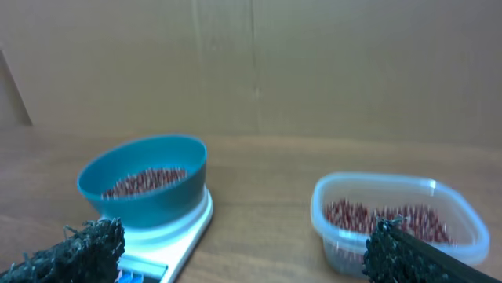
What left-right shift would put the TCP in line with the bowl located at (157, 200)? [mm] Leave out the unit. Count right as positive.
-104
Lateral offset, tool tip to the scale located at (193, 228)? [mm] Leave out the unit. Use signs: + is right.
-75
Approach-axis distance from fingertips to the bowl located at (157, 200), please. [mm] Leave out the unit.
158
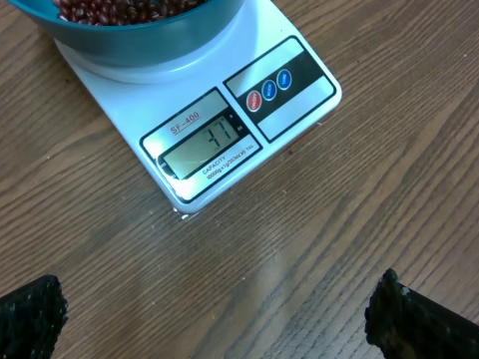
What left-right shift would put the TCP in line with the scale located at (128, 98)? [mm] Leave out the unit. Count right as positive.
-66
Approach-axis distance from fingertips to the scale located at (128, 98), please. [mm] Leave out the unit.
157
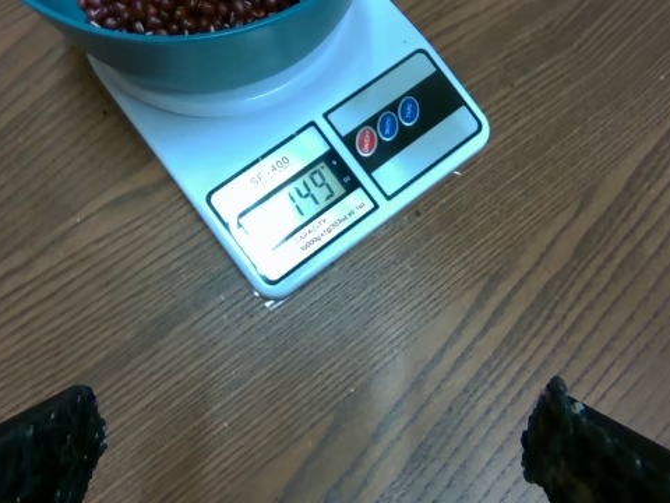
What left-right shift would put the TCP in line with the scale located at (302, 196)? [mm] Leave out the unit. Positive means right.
-10
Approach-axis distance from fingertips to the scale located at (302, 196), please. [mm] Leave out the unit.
145
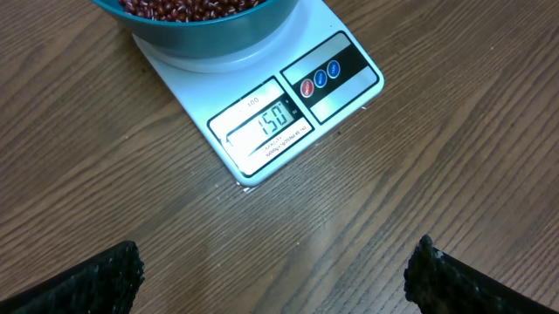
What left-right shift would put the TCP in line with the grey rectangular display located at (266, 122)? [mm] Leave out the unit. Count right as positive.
-10
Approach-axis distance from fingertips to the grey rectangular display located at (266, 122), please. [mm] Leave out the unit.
145
